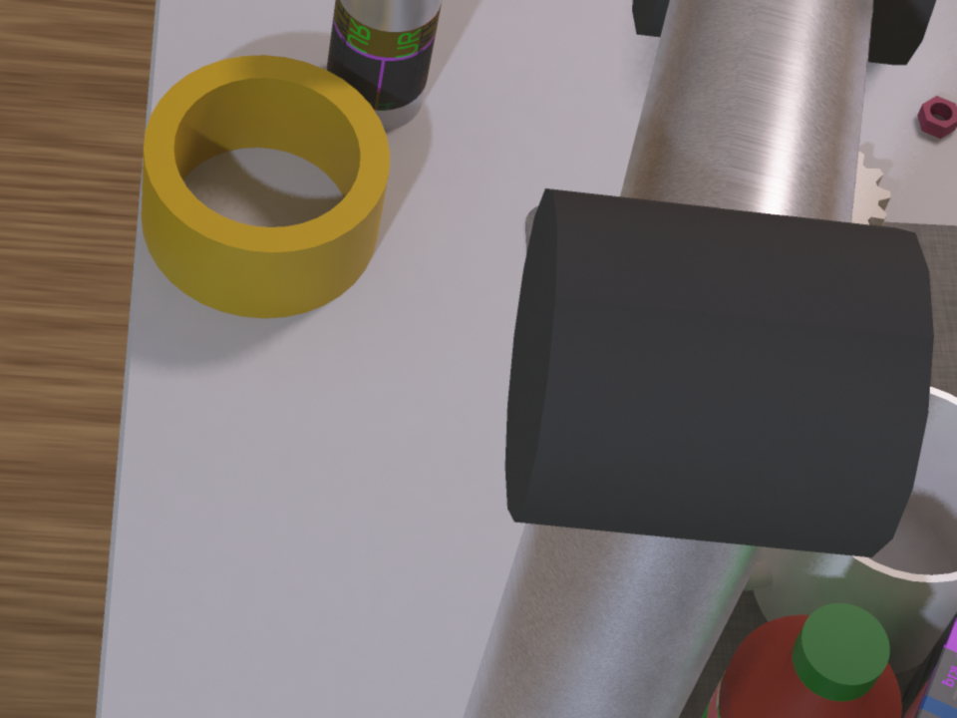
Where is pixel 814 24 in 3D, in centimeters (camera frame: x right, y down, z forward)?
(7.7, -7.7, 55.7)

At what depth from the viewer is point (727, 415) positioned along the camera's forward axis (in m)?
0.449

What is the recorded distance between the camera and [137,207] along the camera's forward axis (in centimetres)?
199.0

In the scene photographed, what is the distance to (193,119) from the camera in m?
1.010

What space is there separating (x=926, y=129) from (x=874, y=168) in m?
0.034

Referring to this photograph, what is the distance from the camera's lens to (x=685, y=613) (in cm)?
51.7

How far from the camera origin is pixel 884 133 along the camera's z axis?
1.105 meters

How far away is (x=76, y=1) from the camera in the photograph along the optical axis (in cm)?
209.7

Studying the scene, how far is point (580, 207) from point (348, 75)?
59.0 cm

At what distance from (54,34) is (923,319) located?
1701 millimetres

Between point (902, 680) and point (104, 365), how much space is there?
41.84 inches

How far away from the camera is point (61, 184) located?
199.2 centimetres

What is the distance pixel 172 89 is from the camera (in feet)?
3.290

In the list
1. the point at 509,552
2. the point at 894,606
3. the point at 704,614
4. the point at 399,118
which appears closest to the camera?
the point at 704,614

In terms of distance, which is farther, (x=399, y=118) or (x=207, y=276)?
(x=399, y=118)

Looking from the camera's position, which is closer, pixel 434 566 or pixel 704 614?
pixel 704 614

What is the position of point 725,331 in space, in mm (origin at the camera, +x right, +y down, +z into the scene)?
(45, -5, 449)
